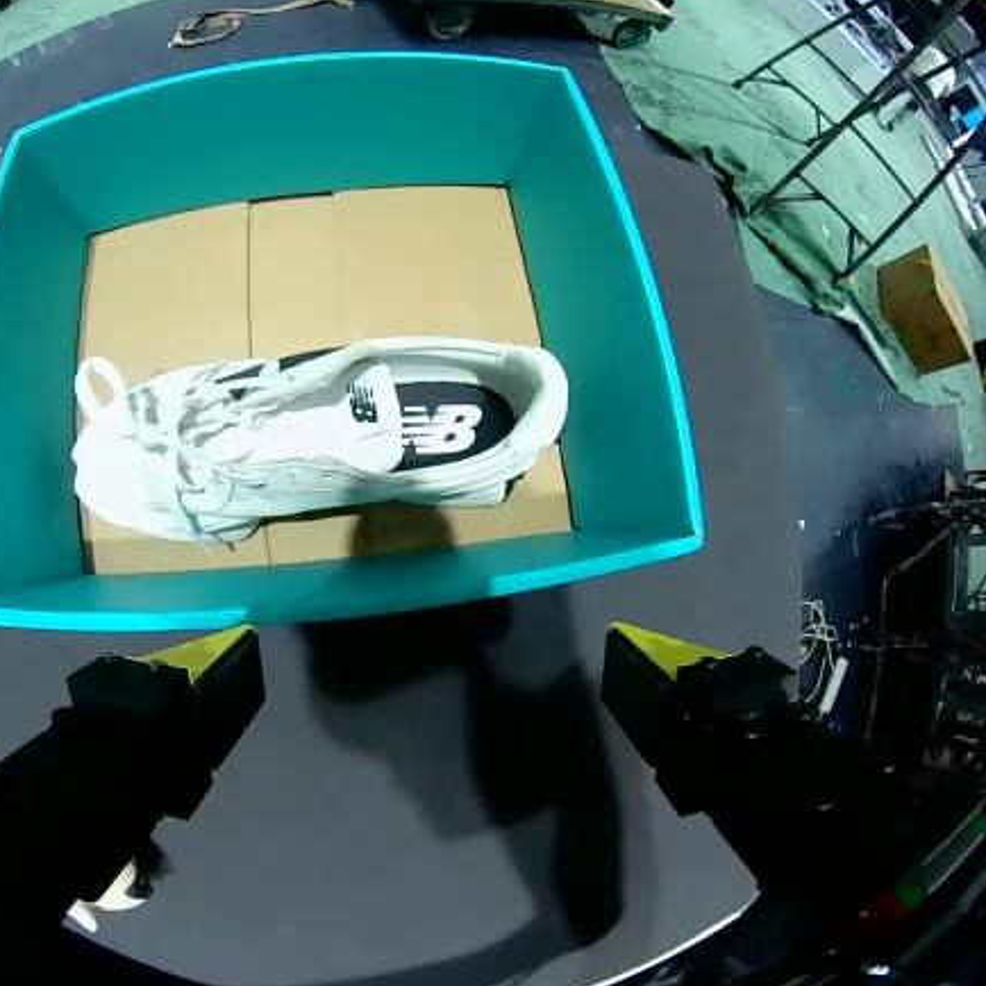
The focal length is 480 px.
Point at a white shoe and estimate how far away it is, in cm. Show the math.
Location: (312, 439)
Edge pixels: (315, 354), (325, 511)
Size in pixels = √((325 - 315)² + (511 - 354)²) = 157 px
Actual size ≈ 7.5 cm
Depth = focal length × actual size / size in pixels = 480 × 7.5 / 157 = 22.9 cm
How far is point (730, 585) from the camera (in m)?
0.36
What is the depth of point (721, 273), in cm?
40.1
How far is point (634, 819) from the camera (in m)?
0.32
